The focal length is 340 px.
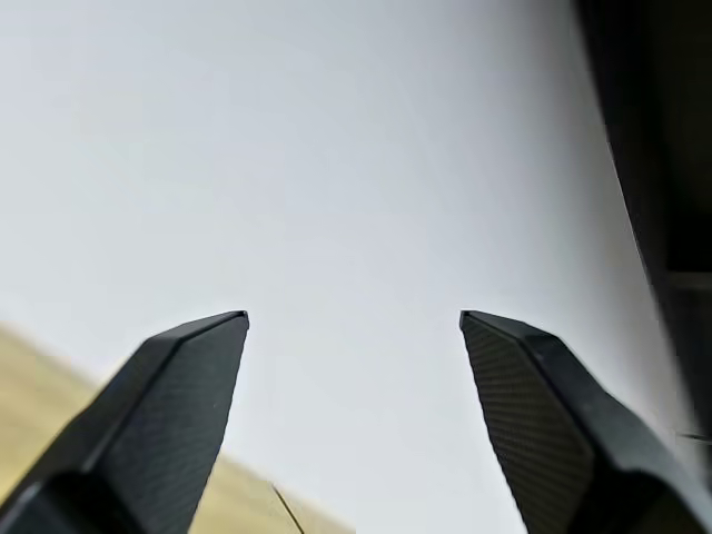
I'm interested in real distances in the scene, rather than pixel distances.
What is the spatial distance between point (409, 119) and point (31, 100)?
0.703 m

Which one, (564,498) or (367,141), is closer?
(564,498)

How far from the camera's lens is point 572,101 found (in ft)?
3.540

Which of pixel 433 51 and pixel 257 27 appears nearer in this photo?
pixel 257 27

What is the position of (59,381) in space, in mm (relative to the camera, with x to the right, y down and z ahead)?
(-456, 143, 518)

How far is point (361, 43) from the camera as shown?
0.740 meters

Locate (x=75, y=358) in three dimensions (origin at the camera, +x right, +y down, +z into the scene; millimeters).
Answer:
(-461, 116, 555)

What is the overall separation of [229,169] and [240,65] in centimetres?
18.7

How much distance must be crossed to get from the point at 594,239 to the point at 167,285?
1.305 m

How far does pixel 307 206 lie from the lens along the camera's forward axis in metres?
0.709

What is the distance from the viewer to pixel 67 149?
51.5 cm

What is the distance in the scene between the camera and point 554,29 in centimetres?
102.4

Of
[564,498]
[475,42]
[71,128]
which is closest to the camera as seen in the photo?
[564,498]

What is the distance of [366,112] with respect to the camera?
76.0cm

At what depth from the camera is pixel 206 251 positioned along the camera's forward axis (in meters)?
0.632

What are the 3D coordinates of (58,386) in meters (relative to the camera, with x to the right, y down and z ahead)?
(-0.445, 0.148, 0.504)

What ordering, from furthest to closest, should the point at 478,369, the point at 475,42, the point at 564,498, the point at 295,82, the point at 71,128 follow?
1. the point at 475,42
2. the point at 295,82
3. the point at 71,128
4. the point at 478,369
5. the point at 564,498

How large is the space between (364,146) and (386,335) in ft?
1.461

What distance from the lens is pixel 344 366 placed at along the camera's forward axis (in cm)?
78.5

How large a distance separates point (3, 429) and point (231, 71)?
618 mm

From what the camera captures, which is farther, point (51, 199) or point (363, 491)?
point (363, 491)

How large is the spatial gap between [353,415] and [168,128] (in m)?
0.695

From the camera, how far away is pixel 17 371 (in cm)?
45.7
